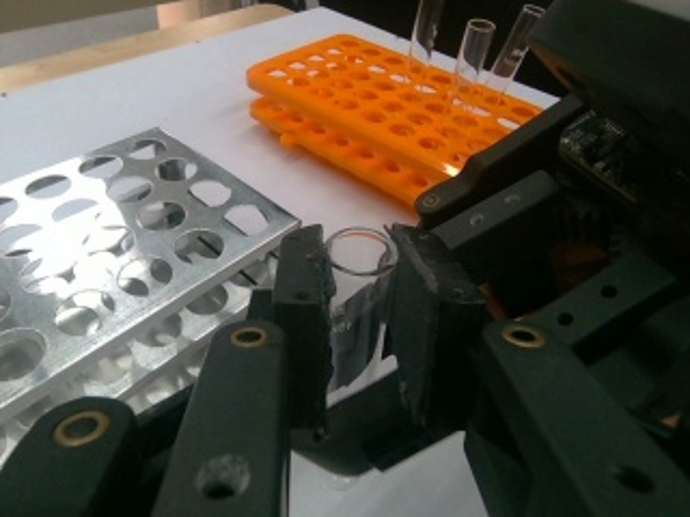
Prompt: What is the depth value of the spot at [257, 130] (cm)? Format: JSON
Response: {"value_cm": 36.8}

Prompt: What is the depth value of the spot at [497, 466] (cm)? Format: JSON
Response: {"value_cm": 7.3}

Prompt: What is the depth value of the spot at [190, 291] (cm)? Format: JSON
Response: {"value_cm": 15.6}

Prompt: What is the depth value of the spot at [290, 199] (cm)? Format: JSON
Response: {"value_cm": 31.4}

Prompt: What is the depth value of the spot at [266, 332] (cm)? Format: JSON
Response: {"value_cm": 7.5}

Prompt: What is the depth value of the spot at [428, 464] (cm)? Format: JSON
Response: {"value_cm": 19.6}

